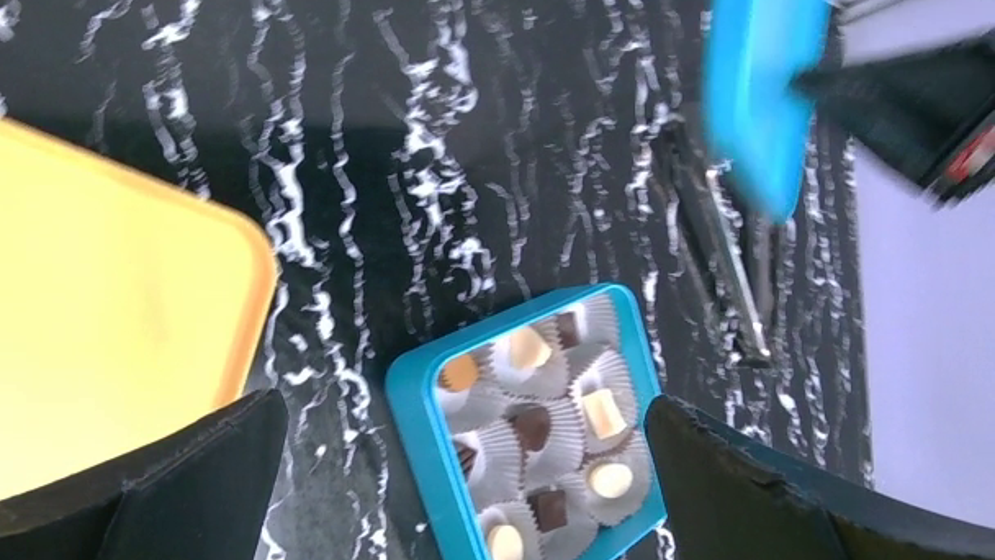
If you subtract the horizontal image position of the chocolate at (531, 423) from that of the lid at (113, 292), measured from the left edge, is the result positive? No.
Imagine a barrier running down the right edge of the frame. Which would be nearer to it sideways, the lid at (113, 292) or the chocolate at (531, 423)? The chocolate.
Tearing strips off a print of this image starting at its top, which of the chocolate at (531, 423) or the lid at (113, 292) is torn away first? The lid.
